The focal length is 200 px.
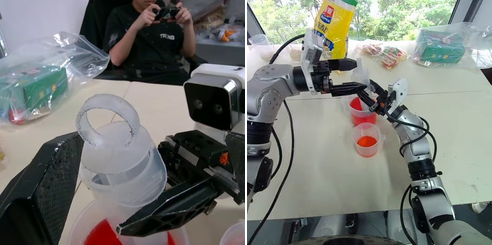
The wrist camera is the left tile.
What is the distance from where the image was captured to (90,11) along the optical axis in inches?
40.47

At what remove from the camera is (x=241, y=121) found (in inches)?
5.58

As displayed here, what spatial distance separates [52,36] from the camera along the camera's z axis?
21.77 inches

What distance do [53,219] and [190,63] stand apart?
116.0cm

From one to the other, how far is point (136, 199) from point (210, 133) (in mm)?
90

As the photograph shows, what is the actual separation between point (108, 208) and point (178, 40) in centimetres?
110.6

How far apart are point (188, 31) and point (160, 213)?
1.08 meters

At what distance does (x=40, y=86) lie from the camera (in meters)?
0.46

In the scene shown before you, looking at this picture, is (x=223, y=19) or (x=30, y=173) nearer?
(x=30, y=173)

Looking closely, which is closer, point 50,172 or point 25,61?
point 50,172

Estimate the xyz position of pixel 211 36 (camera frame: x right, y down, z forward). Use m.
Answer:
(0.602, -0.583, 1.309)

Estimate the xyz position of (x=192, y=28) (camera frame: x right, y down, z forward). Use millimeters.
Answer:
(356, -476, 995)

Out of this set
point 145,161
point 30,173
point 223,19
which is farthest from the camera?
point 223,19

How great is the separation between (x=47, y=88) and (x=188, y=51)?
849 millimetres

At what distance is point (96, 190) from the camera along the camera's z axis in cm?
11.5

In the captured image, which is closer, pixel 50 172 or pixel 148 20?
pixel 50 172

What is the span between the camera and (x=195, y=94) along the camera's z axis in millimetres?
147

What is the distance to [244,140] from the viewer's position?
3.26 inches

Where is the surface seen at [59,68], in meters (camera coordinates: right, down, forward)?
(-0.157, -0.136, 0.514)

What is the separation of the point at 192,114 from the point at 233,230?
0.11 meters

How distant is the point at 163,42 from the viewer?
3.406 feet

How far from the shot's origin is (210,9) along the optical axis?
133.4cm

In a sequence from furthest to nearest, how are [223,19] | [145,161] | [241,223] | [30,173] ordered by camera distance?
[223,19], [241,223], [145,161], [30,173]
